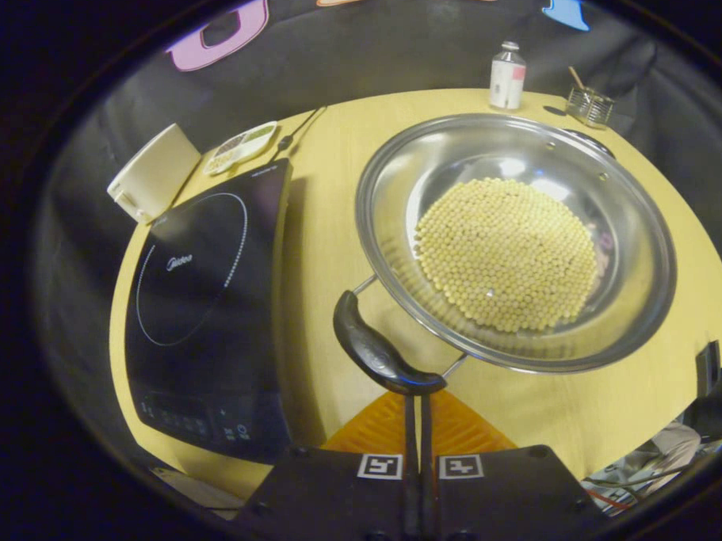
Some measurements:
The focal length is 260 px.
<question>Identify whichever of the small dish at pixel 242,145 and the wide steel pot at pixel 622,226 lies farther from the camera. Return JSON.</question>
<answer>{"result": "small dish"}</answer>
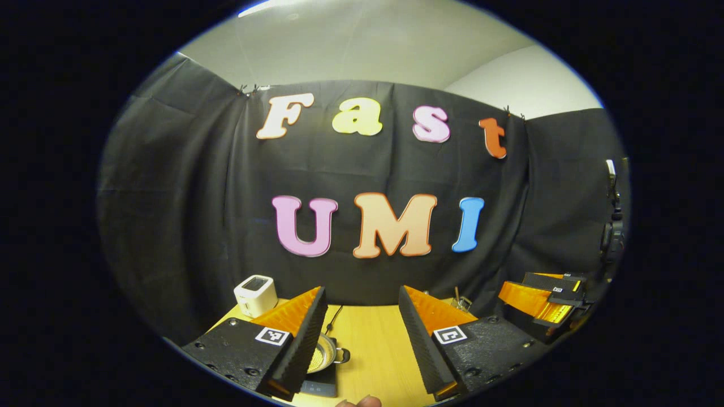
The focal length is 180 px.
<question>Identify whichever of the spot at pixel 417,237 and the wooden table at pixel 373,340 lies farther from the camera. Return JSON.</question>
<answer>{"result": "spot at pixel 417,237"}</answer>
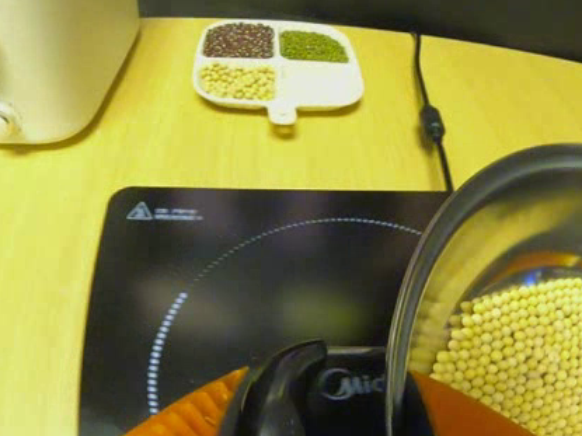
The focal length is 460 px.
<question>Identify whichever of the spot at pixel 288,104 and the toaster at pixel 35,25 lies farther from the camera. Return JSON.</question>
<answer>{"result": "spot at pixel 288,104"}</answer>
